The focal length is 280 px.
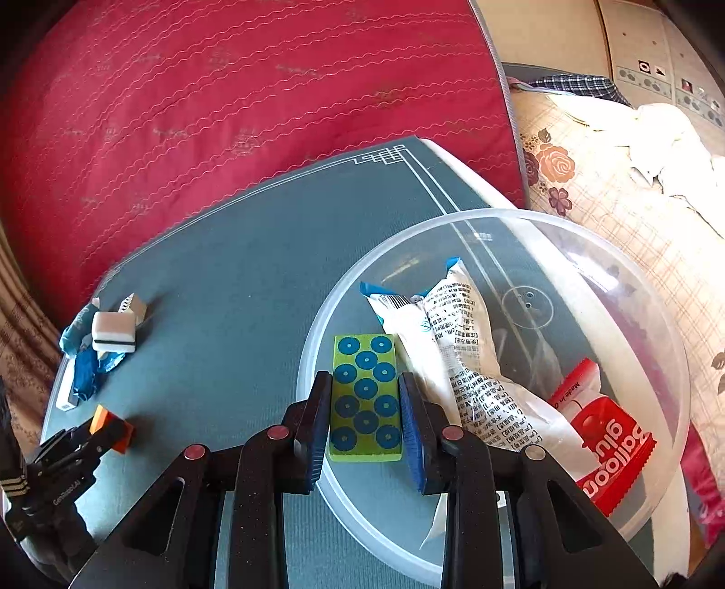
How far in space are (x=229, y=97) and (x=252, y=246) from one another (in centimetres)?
42.5

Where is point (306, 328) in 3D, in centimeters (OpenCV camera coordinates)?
(-4.2, 1.5, 20.4)

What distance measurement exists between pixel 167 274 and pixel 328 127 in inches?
16.41

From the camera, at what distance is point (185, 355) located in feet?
0.723

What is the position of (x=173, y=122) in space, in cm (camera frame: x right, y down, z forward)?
(-42.6, -41.6, 41.4)

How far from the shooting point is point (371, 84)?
0.447 m

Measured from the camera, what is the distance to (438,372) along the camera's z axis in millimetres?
113

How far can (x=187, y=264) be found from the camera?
0.334 meters

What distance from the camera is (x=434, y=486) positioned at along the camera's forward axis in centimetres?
6.5

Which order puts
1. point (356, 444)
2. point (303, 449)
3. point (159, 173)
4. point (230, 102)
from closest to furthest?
point (303, 449) < point (356, 444) < point (230, 102) < point (159, 173)

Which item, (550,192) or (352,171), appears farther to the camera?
(550,192)

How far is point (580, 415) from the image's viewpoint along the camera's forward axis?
0.301 feet

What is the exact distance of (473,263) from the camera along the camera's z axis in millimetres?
198

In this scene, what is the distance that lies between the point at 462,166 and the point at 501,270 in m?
0.201

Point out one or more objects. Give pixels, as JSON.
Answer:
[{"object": "clear bowl", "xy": [670, 317]}]

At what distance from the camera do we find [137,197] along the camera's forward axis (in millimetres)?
483

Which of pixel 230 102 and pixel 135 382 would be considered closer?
pixel 135 382

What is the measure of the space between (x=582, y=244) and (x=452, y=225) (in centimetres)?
10.0
